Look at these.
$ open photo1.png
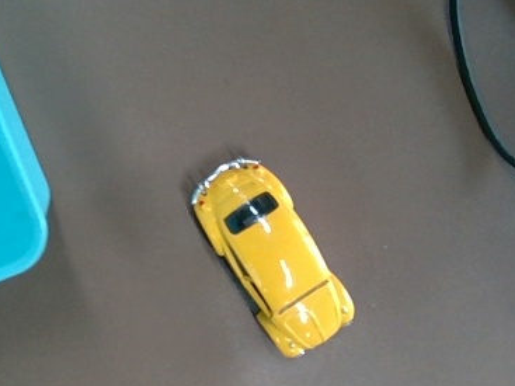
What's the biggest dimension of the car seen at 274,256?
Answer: I'd guess 10.5 centimetres.
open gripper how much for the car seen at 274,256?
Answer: Probably around 4.2 centimetres.
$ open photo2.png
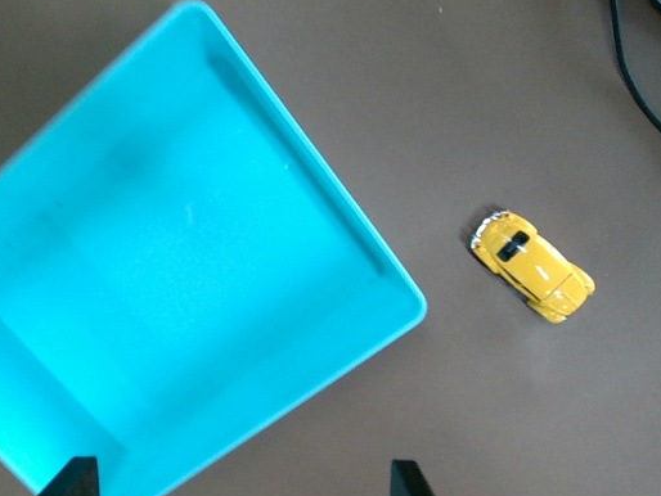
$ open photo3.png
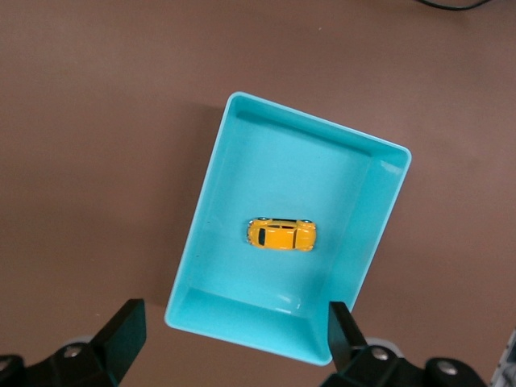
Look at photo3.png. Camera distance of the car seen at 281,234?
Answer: Roughly 46.5 centimetres.
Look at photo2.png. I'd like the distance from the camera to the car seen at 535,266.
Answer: Depth: 38.2 centimetres.
